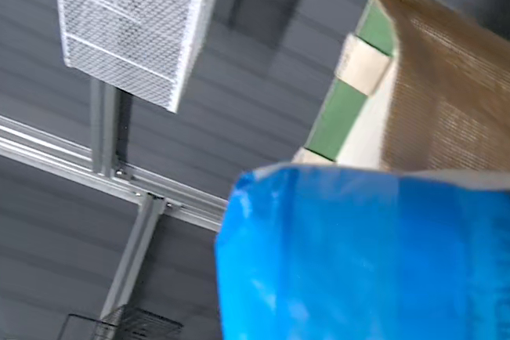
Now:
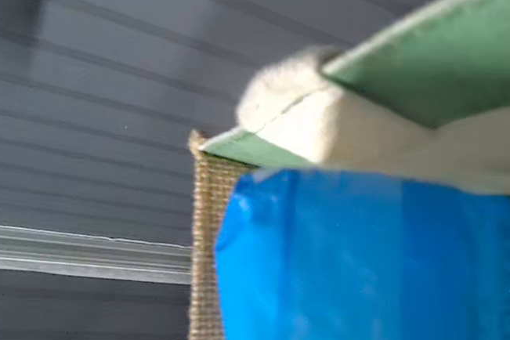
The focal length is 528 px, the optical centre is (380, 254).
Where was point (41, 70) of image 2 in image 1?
[277, 68]
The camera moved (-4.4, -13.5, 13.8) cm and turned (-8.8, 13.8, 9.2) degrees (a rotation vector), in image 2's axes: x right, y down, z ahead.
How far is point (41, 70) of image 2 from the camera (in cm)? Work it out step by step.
Match in image 1: (277, 68)
Lens distortion: small, but non-square pixels can throw off triangulation
Estimated depth ≈ 41.8 cm
